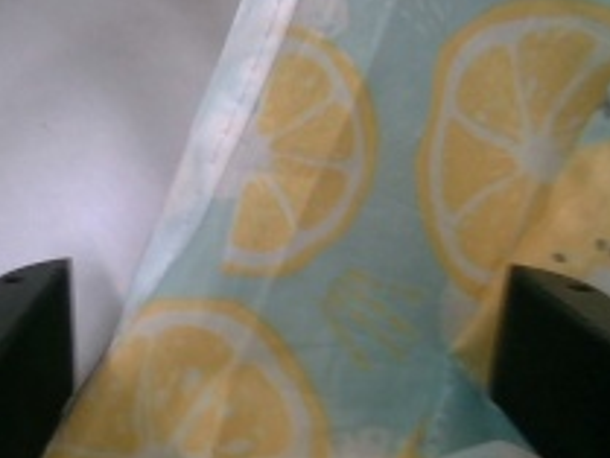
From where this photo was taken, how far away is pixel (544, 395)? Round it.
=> 0.08 metres
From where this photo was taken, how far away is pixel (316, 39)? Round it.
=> 0.10 metres
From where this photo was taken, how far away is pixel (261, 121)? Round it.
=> 0.10 metres
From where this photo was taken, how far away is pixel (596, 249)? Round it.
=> 0.10 metres
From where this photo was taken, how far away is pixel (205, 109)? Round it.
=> 0.10 metres
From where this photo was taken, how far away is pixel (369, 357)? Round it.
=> 0.09 metres
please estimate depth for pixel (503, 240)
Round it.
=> 0.10 metres
